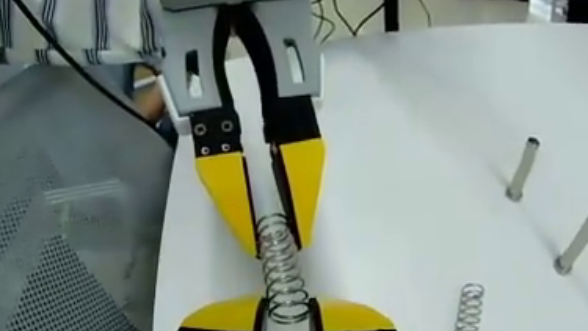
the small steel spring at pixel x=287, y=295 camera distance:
123 millimeters
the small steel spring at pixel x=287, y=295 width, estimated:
16 millimeters
